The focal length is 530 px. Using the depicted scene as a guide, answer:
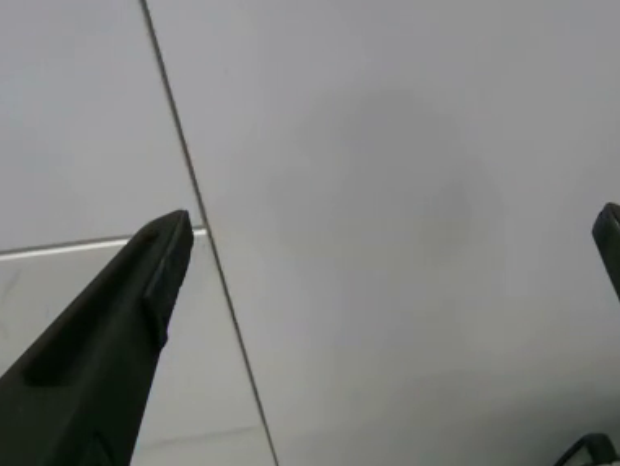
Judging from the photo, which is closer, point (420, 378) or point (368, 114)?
point (368, 114)

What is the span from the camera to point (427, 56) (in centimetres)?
24.6

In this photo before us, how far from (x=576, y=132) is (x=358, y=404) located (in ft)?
0.867

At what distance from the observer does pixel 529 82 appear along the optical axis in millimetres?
257

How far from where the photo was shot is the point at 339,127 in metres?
0.267

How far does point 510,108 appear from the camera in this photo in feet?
0.870

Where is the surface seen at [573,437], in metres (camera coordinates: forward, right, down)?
(0.494, 0.261, 0.202)

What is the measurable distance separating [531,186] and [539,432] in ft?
0.984

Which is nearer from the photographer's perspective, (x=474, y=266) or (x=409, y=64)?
(x=409, y=64)

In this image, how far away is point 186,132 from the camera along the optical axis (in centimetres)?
26.4

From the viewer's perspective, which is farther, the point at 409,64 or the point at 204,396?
the point at 204,396

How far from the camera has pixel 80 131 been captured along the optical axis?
262mm

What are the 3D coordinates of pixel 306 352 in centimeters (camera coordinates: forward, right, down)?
(37.8, -0.1, 8.6)

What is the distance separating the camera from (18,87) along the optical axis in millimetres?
247

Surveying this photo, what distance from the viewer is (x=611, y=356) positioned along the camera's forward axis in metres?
0.411

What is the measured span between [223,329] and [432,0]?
0.764ft

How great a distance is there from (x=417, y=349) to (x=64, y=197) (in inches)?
9.81

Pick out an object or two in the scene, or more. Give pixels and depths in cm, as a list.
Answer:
- white cupboard door [459,137]: 27.5 cm
